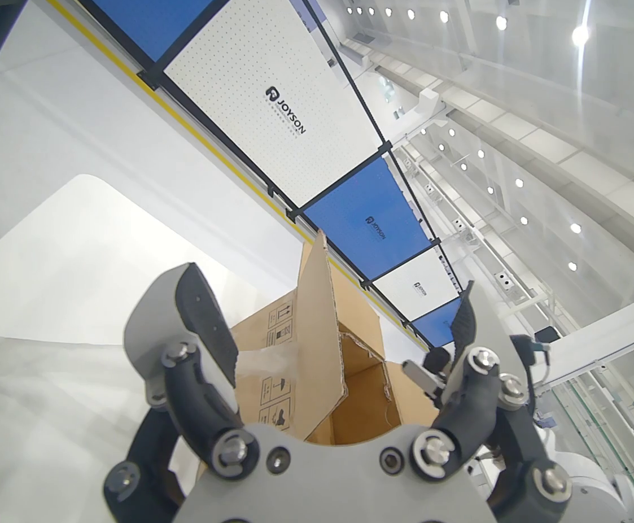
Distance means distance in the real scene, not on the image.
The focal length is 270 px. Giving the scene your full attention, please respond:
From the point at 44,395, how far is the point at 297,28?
226.4 cm

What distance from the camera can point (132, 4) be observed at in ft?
5.298

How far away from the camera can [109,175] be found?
119.5cm

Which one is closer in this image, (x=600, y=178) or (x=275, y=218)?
(x=275, y=218)

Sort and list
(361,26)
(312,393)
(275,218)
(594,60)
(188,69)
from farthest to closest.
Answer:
(361,26) > (594,60) > (275,218) > (188,69) > (312,393)

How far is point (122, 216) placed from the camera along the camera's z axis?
43.5 centimetres

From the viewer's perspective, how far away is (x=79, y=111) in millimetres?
1227

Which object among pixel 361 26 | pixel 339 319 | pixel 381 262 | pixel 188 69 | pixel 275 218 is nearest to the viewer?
pixel 339 319

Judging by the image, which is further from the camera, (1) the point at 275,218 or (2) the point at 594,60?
(2) the point at 594,60

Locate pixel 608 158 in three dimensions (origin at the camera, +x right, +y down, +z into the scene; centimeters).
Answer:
(716.8, -258.2, 574.4)

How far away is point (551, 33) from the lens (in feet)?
18.283

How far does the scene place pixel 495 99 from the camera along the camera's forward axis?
26.389 feet

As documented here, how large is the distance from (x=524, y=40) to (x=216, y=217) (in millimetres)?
9401

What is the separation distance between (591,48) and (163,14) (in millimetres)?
8303

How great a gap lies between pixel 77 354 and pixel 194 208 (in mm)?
1395

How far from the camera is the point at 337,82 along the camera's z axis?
1.998 meters

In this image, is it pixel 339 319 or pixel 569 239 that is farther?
pixel 569 239

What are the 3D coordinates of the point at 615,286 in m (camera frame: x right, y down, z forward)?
(7.869, 0.633, 6.104)

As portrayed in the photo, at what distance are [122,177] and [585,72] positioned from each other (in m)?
9.110

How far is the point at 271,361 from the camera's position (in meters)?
0.350

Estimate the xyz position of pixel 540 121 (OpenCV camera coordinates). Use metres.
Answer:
(6.380, -4.037, 7.082)

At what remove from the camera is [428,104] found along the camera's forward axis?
925.6cm

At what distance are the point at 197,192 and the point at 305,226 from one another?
1.340 meters
